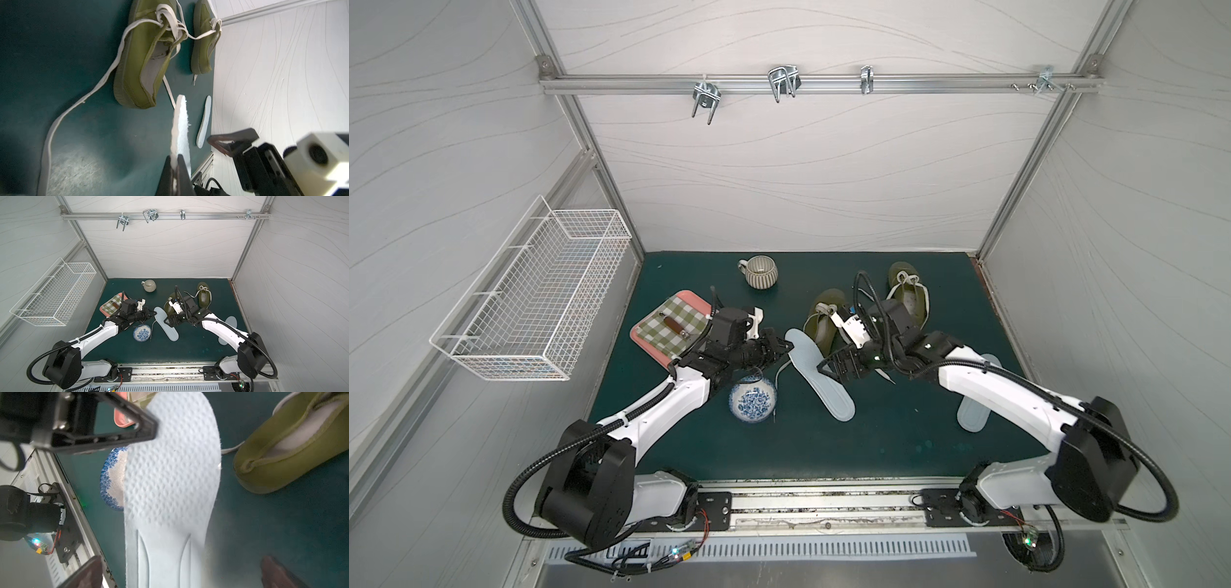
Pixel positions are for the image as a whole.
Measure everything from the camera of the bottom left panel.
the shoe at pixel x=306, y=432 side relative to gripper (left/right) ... Right.
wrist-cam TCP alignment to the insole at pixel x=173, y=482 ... 1 cm left; 2 cm up.
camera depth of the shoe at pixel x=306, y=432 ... 19 cm.
